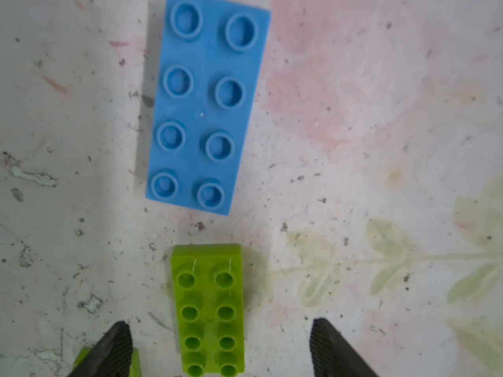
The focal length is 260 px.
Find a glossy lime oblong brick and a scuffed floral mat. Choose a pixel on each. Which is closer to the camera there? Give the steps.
Glossy lime oblong brick: pixel (208, 311), depth: about 12.2 cm
Scuffed floral mat: pixel (380, 78), depth: about 10.0 cm
Depths: 10.0 < 12.2
Closer: scuffed floral mat
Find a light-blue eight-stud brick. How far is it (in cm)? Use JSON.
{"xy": [206, 99], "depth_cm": 8.5}
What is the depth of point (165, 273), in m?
0.129
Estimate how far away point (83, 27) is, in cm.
9.8
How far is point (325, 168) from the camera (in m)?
0.111
